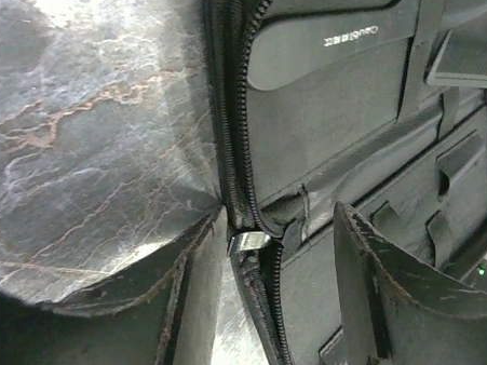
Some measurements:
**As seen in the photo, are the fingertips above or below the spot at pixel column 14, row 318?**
In the photo, the fingertips are above the spot at pixel column 14, row 318.

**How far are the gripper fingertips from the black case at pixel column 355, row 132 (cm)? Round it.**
I'd put it at 6 centimetres.

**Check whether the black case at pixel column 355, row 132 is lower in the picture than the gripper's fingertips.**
No.

